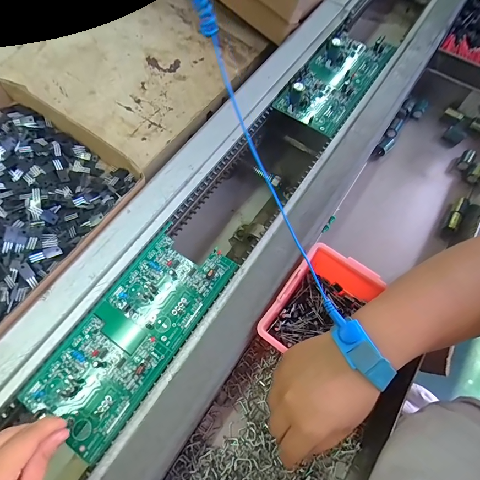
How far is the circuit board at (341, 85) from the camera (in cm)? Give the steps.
Edges: (383, 36), (313, 128)
Real span ≈ 16.6 cm
Apparent span = √((383 − 313)² + (128 − 36)²) = 116 px
Focal length ≈ 310 px
Depth = focal length × real span ÷ apparent span = 310 × 16.6 ÷ 116 = 44.4 cm
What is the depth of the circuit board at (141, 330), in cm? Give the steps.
Edges: (215, 251), (71, 448)
Real span ≈ 24.4 cm
Apparent span = √((215 − 71)² + (448 − 251)²) = 244 px
Depth = focal length × real span ÷ apparent span = 310 × 24.4 ÷ 244 = 31.0 cm
